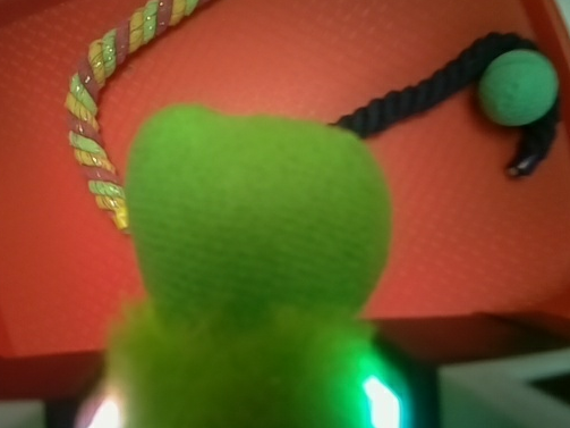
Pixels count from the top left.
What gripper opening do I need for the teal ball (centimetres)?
4.1 cm

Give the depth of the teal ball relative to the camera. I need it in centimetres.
17.9 cm

